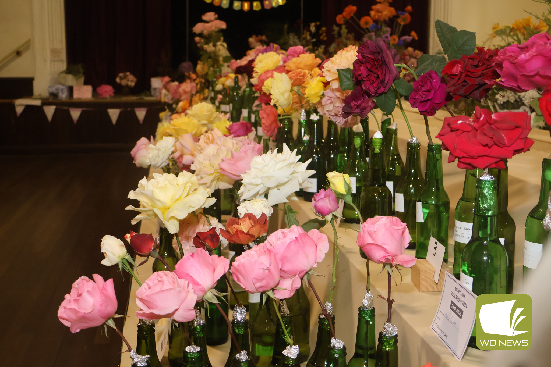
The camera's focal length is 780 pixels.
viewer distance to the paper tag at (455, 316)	104 cm
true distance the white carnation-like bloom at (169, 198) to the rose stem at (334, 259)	27 cm
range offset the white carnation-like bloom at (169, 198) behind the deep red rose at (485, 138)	25 cm
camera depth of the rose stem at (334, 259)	108 cm
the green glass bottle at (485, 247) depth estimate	106 cm
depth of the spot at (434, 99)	113 cm
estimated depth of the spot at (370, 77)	123 cm
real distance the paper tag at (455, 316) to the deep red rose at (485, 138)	26 cm
